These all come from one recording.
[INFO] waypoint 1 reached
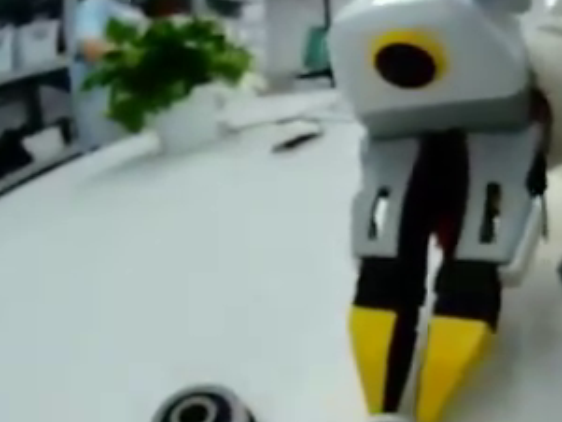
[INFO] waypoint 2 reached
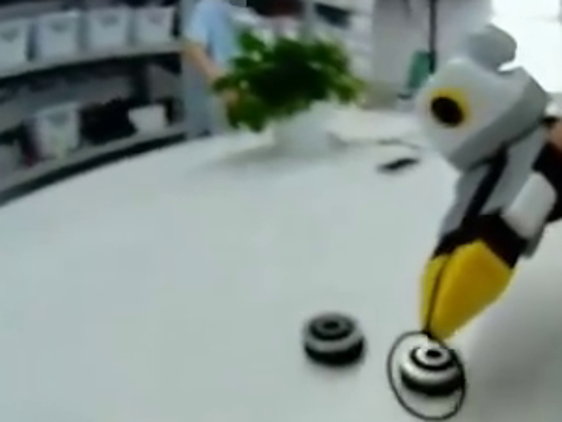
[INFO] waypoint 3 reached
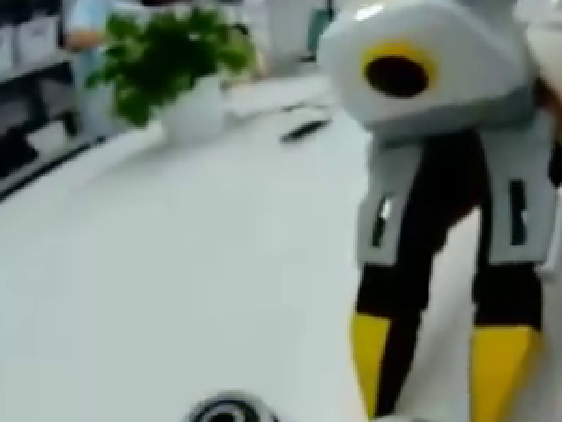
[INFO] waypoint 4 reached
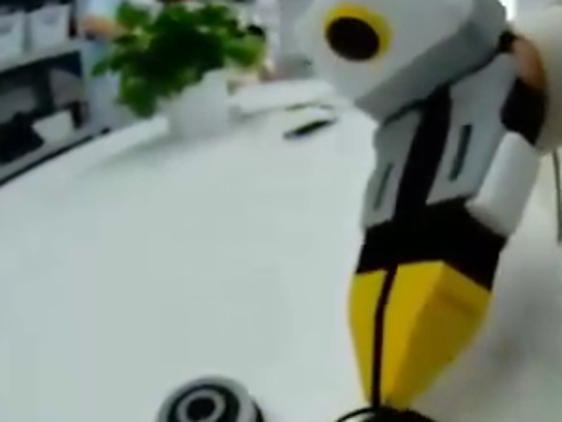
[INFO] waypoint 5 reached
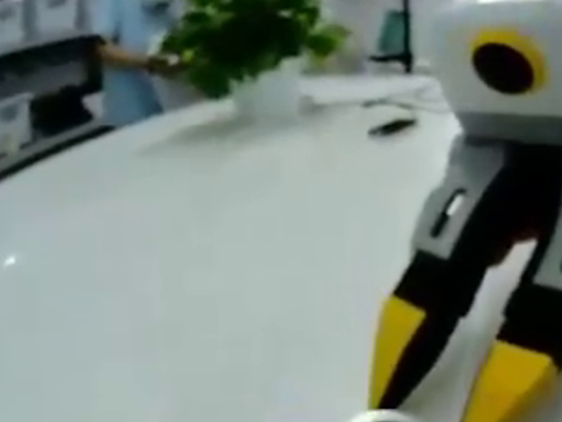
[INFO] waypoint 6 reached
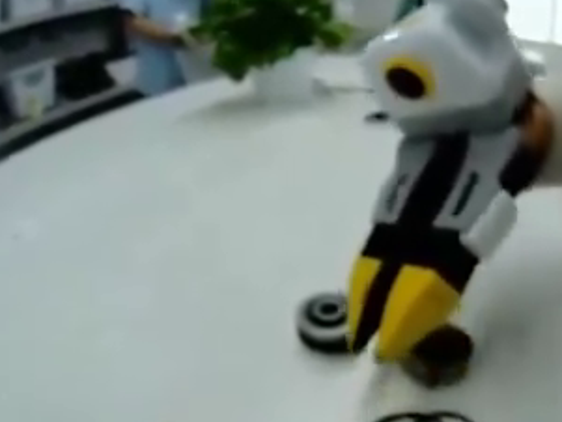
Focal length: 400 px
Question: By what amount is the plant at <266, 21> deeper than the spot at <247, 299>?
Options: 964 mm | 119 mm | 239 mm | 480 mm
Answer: 480 mm

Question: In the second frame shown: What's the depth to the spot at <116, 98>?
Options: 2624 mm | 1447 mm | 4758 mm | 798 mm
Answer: 2624 mm

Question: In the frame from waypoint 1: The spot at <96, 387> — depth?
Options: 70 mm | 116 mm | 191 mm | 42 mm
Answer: 191 mm

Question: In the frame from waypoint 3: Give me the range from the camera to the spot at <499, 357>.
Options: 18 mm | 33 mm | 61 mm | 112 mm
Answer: 112 mm

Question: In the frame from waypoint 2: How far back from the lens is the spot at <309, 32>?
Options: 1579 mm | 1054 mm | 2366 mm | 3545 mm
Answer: 3545 mm

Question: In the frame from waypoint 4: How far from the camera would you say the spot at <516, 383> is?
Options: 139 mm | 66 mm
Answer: 139 mm

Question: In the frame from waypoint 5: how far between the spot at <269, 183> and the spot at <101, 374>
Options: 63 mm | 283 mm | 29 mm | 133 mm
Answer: 283 mm

